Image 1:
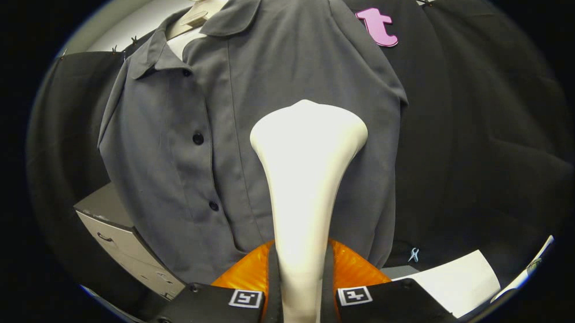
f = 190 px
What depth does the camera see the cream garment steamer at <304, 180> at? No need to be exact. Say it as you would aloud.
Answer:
Twelve centimetres.
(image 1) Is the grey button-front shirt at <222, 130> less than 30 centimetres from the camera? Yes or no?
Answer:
Yes.
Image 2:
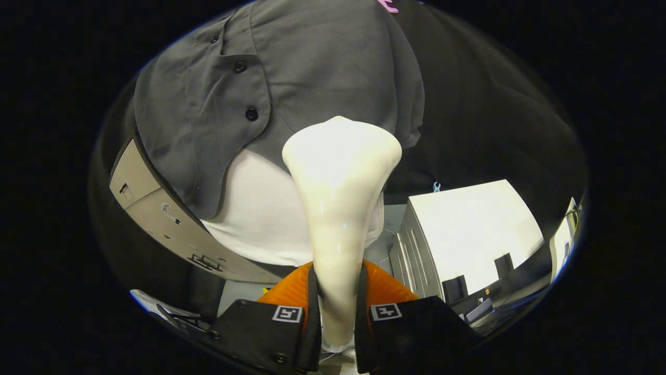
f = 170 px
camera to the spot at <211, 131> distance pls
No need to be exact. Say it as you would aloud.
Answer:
Fifteen centimetres.
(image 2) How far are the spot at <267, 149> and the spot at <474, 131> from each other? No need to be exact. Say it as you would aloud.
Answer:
One hundred nine centimetres.
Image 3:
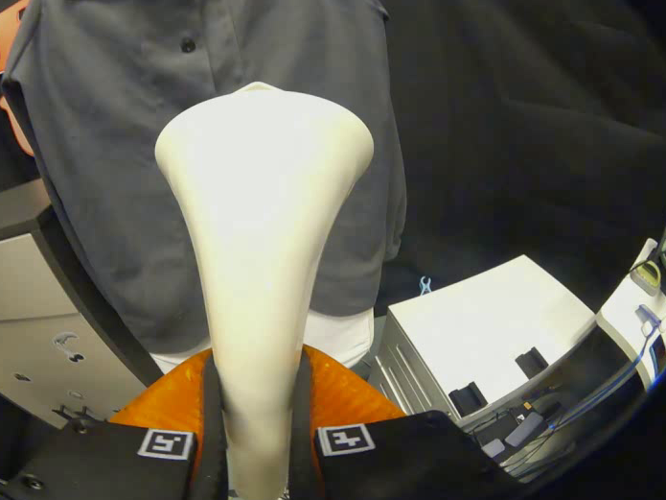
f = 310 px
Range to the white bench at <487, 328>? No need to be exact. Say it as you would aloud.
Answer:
Sixty-nine centimetres.
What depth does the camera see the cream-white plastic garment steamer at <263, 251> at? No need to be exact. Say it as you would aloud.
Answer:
Twelve centimetres.
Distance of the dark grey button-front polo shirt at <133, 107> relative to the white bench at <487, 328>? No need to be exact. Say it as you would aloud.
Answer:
Eighty-four centimetres.
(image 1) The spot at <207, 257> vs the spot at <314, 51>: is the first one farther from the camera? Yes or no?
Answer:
Yes.
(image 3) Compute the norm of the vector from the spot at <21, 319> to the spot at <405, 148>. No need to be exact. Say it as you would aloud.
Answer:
One hundred twenty-six centimetres.
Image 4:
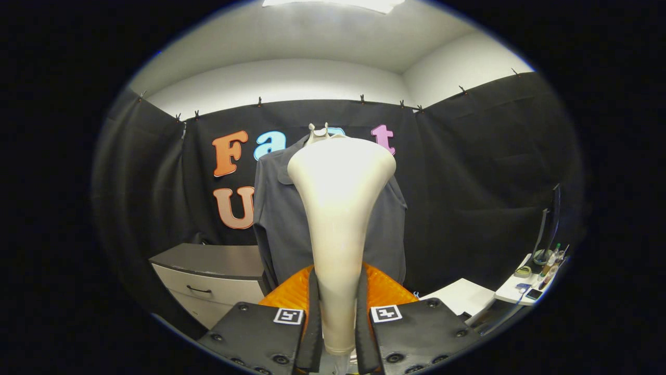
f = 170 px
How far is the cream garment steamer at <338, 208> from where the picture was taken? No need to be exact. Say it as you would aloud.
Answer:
Twelve centimetres.
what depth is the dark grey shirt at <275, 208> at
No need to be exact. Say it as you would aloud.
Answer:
Forty-four centimetres.
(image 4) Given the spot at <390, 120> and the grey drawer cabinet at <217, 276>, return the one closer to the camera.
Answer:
The grey drawer cabinet at <217, 276>.
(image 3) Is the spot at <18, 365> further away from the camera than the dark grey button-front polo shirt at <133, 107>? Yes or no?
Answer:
Yes.
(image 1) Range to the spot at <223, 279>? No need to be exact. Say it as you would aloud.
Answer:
Eight centimetres.
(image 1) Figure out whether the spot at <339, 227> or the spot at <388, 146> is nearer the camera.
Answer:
The spot at <388, 146>.
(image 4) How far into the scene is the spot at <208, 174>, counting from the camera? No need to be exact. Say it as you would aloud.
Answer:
Ninety-seven centimetres.
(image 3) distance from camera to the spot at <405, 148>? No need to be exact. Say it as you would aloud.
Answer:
One hundred thirteen centimetres.
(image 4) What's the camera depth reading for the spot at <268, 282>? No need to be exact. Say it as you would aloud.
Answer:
Forty-two centimetres.
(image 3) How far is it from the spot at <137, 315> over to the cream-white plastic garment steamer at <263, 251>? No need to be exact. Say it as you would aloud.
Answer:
Thirty-one centimetres.
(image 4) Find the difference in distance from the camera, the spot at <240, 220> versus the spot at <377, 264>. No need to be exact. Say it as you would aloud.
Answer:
Fifty-six centimetres.
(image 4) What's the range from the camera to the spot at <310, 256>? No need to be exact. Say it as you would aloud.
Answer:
Forty-five centimetres.
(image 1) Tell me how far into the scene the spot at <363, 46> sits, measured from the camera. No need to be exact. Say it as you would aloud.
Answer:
Fifteen centimetres.
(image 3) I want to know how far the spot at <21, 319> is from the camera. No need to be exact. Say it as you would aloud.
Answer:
Twenty-nine centimetres.
